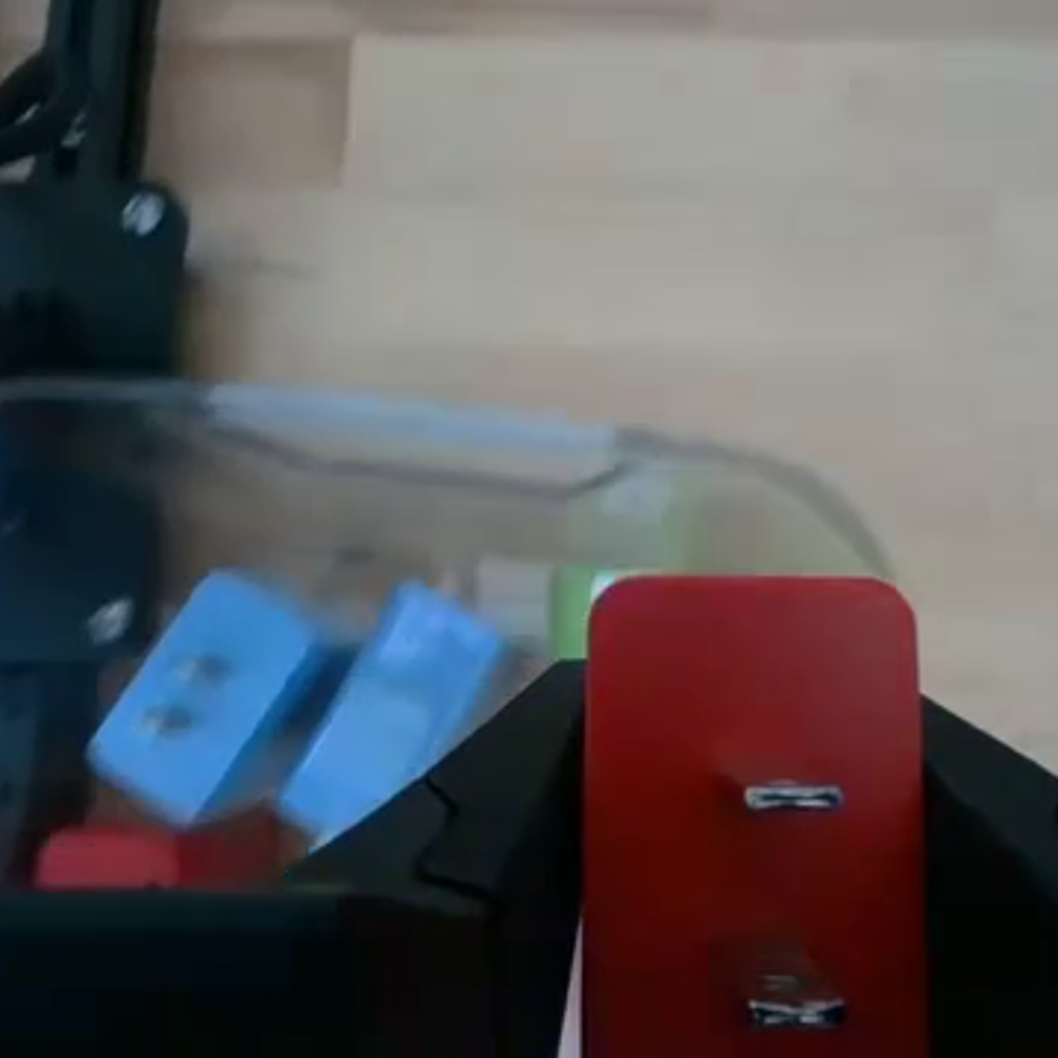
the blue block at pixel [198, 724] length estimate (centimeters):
5
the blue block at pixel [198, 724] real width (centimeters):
3
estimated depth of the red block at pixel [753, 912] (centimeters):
8
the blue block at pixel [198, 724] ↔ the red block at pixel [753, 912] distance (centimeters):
16
